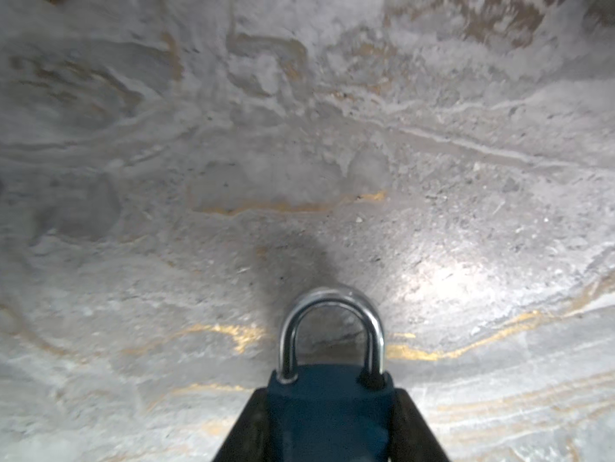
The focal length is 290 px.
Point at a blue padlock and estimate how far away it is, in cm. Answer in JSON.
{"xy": [329, 402], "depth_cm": 7.9}
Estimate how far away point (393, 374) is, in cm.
11.7
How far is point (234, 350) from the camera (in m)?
0.113
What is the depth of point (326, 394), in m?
0.081
